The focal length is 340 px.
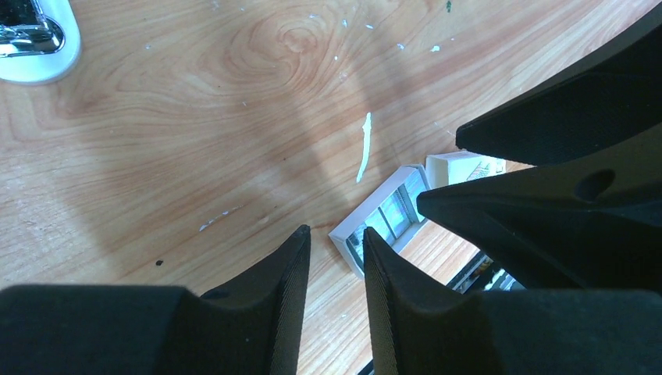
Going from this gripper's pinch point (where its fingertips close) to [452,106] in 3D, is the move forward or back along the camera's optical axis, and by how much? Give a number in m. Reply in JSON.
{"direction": "forward", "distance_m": 0.048}

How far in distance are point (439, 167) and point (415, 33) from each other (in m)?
0.071

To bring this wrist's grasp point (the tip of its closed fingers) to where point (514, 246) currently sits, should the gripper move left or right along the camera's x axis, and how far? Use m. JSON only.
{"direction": "right", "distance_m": 0.066}

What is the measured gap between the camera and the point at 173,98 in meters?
0.116

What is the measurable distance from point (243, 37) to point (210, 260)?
0.282 ft

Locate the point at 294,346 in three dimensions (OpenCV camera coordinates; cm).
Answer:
(-1.2, 4.5, 9.8)

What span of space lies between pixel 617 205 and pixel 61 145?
14.8 centimetres

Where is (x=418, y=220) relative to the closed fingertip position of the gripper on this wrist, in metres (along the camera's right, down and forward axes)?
(0.043, -0.003, 0.027)

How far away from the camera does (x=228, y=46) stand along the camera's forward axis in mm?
124

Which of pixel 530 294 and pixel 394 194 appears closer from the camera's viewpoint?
pixel 530 294

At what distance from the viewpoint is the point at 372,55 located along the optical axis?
0.528 feet

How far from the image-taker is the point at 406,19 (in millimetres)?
169

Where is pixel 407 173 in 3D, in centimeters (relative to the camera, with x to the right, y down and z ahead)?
(3.5, -0.9, 17.0)

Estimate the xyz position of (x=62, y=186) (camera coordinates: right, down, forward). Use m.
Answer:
(-0.084, -0.001, 0.103)

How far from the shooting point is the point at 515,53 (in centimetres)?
22.7

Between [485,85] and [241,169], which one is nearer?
[241,169]

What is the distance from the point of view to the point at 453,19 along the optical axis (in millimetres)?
188

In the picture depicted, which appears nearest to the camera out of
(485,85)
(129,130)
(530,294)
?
(530,294)

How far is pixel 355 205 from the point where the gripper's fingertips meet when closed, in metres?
0.024

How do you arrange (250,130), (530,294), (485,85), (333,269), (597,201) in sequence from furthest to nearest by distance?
(485,85)
(333,269)
(250,130)
(597,201)
(530,294)

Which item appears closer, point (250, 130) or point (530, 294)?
point (530, 294)

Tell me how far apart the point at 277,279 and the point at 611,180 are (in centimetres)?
8.3

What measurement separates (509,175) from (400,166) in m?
0.076

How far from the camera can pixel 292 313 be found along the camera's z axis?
0.090 m

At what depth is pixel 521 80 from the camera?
23.4 centimetres

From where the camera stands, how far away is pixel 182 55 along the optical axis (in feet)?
0.380

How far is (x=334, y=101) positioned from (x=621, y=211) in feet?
0.365
